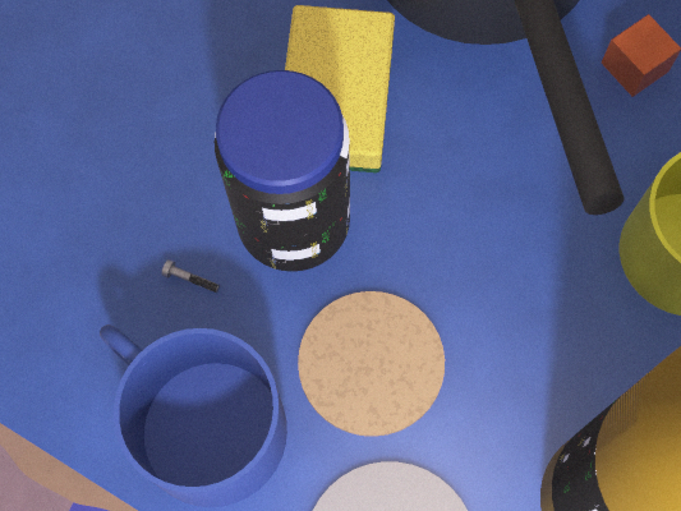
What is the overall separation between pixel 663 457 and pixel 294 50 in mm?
396

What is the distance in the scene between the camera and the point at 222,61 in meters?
0.73

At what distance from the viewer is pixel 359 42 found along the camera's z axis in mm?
704

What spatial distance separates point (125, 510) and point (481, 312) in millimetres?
756

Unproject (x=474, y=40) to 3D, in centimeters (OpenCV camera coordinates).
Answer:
(9.2, -14.8, 73.2)

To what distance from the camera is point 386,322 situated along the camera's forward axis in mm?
670

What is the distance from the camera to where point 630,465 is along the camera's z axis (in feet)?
1.42

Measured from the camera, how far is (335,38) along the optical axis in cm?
70.6

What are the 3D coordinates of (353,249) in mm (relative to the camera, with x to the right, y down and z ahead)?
(8, -4, 690)

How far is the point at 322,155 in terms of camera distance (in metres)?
0.56

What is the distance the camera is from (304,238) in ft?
2.05

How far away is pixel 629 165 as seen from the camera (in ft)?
2.32
